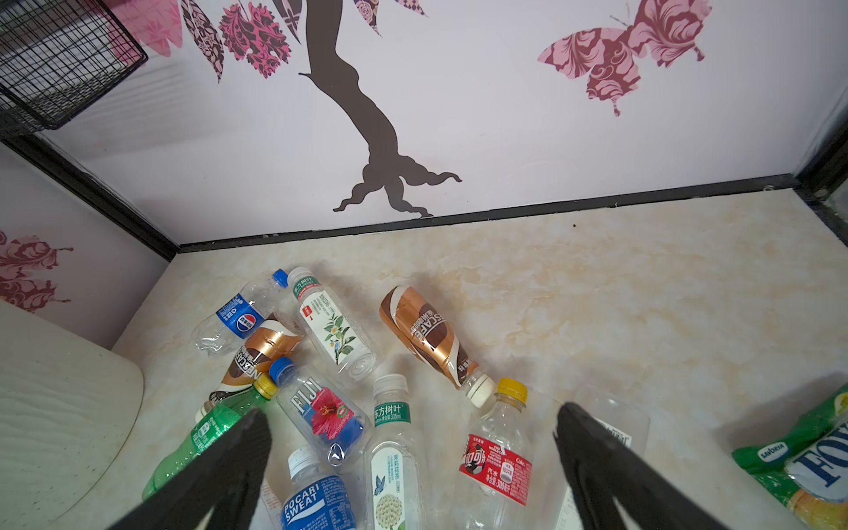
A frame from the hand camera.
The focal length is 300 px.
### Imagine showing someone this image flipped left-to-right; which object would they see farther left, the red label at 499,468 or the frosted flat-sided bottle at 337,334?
the red label

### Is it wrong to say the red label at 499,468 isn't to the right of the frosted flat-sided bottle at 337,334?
yes

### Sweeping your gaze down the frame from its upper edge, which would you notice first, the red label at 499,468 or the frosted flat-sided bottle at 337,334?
the frosted flat-sided bottle

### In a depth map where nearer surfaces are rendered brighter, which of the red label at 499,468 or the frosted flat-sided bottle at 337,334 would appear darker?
the frosted flat-sided bottle

